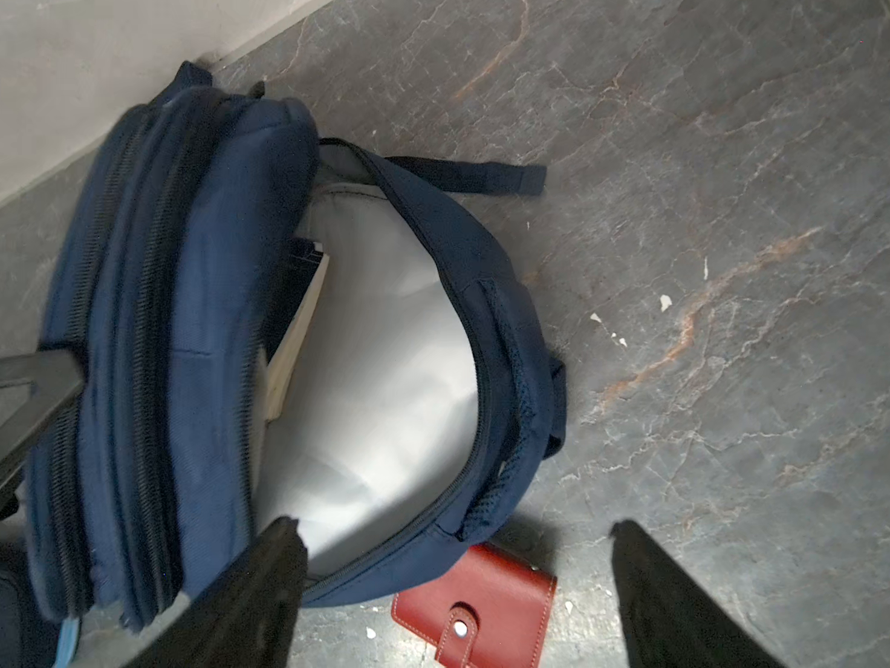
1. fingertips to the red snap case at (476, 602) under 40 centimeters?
Yes
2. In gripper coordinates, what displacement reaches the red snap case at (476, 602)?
Right 0.6 centimeters, down 19.8 centimeters, forward 9.7 centimeters
